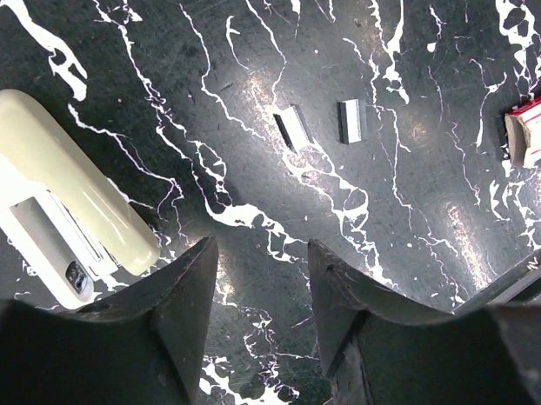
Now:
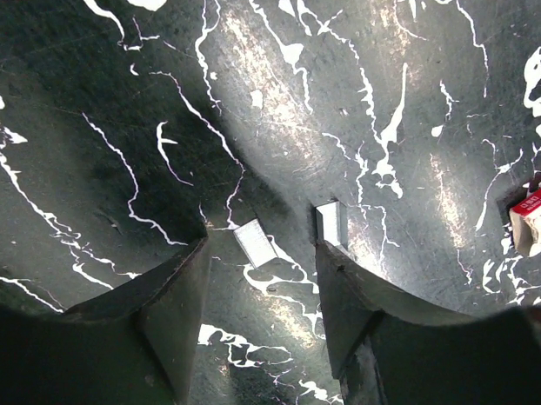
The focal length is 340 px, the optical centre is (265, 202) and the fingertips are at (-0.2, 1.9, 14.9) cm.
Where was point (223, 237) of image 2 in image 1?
[269, 119]
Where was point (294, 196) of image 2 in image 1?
[322, 90]
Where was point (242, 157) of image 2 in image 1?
[284, 51]
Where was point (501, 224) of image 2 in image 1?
[499, 144]
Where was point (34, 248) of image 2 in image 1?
[132, 108]
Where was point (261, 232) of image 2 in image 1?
[298, 119]
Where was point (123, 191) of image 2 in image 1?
[200, 68]
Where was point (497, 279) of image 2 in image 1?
[505, 204]
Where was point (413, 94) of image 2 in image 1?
[410, 13]
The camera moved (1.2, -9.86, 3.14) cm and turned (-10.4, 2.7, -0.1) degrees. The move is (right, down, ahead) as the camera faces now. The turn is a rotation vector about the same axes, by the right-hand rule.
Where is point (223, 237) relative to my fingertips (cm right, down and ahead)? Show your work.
In image 1: (269, 119)
Lens distortion: small
Corrected for the turn = (269, 119) rotated by (10.4, -2.7, 0.1) degrees = (253, 50)
Disparity in y = 50 − 237 = -187 px
Pixels from centre = 50 − 202 = -152 px
Depth = (focal length × move down − pixels from centre × move ahead) ÷ disparity = (340 × (-9.86) − (-152) × 3.14) ÷ (-187) = (-3352.4 − (-477.28)) ÷ (-187) = -2875.12 ÷ (-187) = 15.4 cm
Right of the camera = (x − centre x) × depth ÷ focal length = (223 − 265) × 15.4 ÷ 340 = -1.9 cm
Down from the camera = (y − centre y) × depth ÷ focal length = (237 − 202) × 15.4 ÷ 340 = 1.6 cm
Offset = (right, down, depth) − fingertips = (-1.9, 1.6, 15.4) − (-0.2, 1.9, 14.9) = (-1.7, -0.3, 0.5) cm
If I closed now, would that point be between the fingertips? yes
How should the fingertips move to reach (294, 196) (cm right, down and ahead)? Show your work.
In image 1: (322, 90)
Lens distortion: small
Corrected for the turn = (322, 90) rotated by (10.4, -2.7, 0.1) degrees = (310, 18)
Disparity in y = 18 − 196 = -178 px
Pixels from centre = 18 − 202 = -184 px
Depth = (focal length × move down − pixels from centre × move ahead) ÷ disparity = (340 × (-9.86) − (-184) × 3.14) ÷ (-178) = (-3352.4 − (-577.76)) ÷ (-178) = -2774.64 ÷ (-178) = 15.6 cm
Right of the camera = (x − centre x) × depth ÷ focal length = (294 − 265) × 15.6 ÷ 340 = 1.3 cm
Down from the camera = (y − centre y) × depth ÷ focal length = (196 − 202) × 15.6 ÷ 340 = -0.3 cm
Offset = (right, down, depth) − fingertips = (1.3, -0.3, 15.6) − (-0.2, 1.9, 14.9) = (1.5, -2.2, 0.7) cm
If I closed now, would that point be between the fingertips? no
